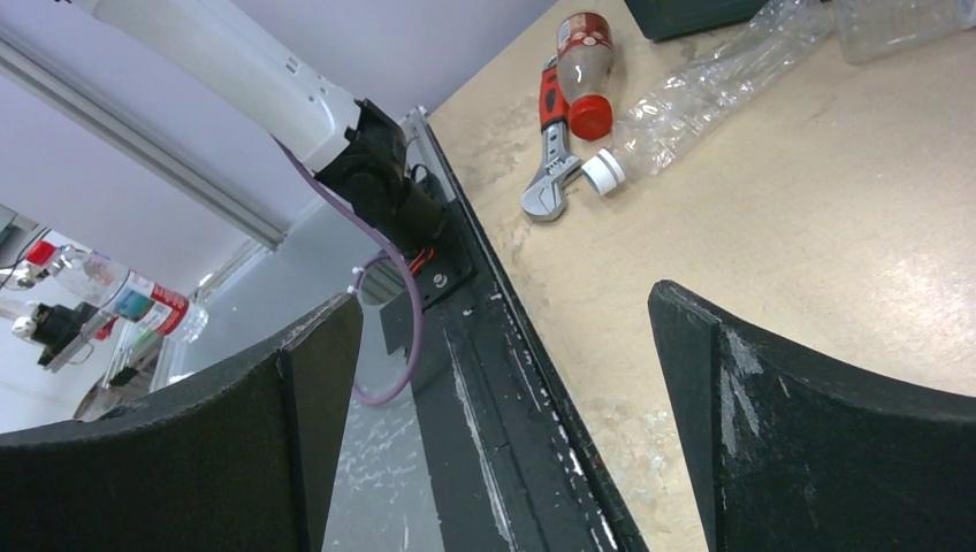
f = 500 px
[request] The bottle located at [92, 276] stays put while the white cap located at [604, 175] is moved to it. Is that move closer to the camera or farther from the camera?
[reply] Farther.
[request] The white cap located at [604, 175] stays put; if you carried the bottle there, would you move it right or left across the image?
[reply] Right.
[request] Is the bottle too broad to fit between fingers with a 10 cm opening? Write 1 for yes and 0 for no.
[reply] 0
